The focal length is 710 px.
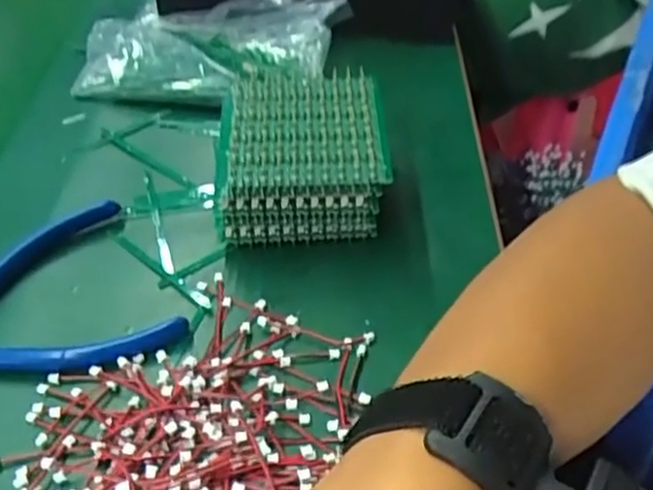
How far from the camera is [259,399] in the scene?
1.006 ft

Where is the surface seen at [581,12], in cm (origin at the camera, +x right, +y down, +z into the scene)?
(35.9, -32.8, 100.0)

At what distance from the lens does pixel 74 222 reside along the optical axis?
1.284 ft

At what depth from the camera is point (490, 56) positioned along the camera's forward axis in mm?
978

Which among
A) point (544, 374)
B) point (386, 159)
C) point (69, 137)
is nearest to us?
point (544, 374)

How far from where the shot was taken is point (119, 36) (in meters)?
0.505

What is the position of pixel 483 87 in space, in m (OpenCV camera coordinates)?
(0.219, -0.219, 0.990)

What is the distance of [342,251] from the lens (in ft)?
1.248

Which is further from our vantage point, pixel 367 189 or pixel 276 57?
pixel 276 57

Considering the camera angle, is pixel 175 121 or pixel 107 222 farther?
pixel 175 121

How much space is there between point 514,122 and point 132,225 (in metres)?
0.958

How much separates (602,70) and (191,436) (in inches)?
38.68

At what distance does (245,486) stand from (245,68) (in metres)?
0.289

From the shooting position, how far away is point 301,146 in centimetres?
36.0

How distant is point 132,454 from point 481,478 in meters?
0.148

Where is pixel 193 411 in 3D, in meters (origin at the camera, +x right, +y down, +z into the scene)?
(-0.056, 0.070, 0.298)

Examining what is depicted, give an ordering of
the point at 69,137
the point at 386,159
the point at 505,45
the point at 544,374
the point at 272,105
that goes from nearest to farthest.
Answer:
the point at 544,374, the point at 386,159, the point at 272,105, the point at 69,137, the point at 505,45

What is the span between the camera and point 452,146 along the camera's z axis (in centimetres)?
44.5

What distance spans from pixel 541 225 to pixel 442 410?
0.134 m

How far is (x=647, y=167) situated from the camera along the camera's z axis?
300 mm

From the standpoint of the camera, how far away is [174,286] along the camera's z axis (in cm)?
36.3

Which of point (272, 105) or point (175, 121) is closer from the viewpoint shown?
point (272, 105)

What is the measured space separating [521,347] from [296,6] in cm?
35.9
